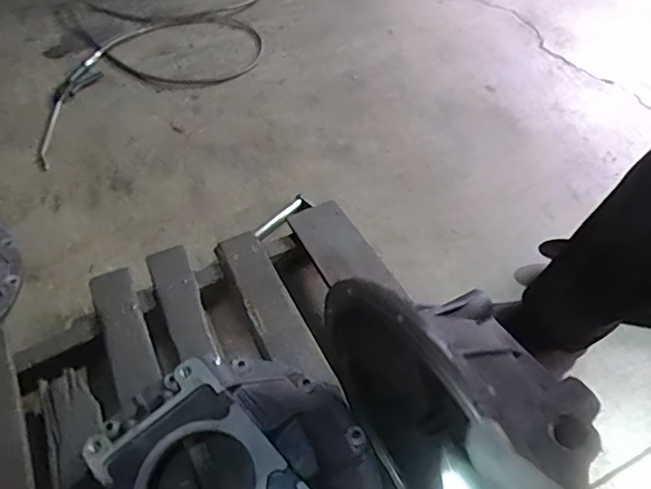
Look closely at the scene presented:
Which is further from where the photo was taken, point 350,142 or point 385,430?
point 350,142

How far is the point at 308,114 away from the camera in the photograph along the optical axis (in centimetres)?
126.5

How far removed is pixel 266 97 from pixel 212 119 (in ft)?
0.523

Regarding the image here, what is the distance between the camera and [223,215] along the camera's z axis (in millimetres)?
1056

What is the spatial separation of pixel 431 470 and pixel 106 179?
34.65 inches

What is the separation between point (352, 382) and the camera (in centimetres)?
70.3

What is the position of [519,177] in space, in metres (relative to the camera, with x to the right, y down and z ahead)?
(0.420, -0.144, 1.128)

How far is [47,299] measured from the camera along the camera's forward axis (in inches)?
36.60

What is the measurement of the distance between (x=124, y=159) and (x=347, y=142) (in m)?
0.503

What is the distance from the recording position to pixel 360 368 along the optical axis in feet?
2.309

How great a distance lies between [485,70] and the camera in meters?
1.351

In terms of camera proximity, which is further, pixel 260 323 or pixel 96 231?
pixel 96 231

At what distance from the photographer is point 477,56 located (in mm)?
1377

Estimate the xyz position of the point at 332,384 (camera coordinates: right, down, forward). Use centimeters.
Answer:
(1.0, 19.9, 74.0)

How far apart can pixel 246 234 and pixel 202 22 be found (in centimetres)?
85.8

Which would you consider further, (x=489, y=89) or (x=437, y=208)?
(x=489, y=89)

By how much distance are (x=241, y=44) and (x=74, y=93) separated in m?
0.445

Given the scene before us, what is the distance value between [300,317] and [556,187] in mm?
638

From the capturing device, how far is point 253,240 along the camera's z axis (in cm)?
92.5

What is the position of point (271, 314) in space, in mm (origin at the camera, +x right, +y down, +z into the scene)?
(-85, 110, 823)

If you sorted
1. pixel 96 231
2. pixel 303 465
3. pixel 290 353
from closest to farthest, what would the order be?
pixel 303 465
pixel 290 353
pixel 96 231

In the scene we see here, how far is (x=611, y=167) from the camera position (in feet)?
3.696

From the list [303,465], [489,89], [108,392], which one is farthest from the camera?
[489,89]
